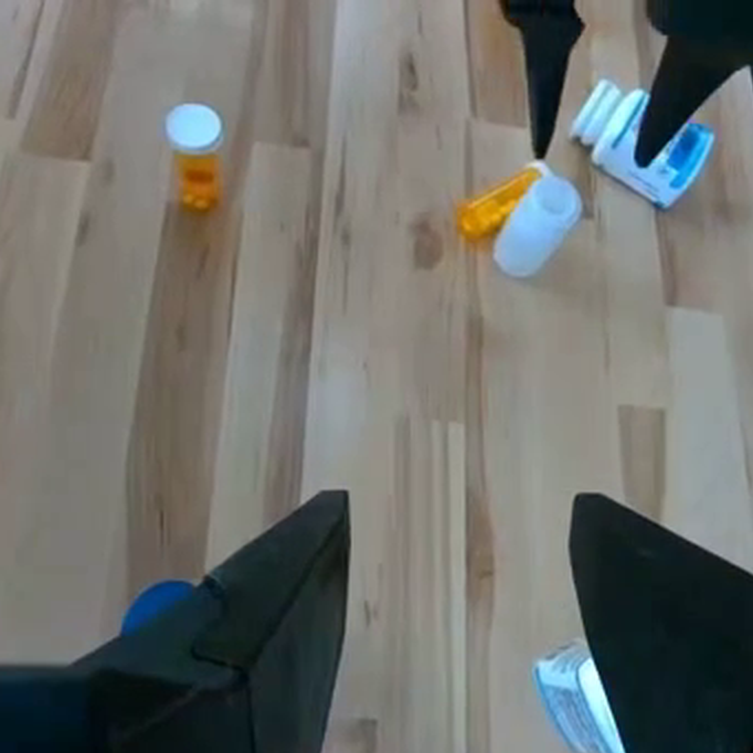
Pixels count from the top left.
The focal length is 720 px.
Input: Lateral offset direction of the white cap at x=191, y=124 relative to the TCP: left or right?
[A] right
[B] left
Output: [B] left
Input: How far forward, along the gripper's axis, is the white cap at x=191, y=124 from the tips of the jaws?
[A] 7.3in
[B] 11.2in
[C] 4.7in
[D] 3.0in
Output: [B] 11.2in
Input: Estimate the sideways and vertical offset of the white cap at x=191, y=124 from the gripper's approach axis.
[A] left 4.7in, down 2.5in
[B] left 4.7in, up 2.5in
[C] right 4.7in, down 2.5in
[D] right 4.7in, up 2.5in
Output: [B] left 4.7in, up 2.5in
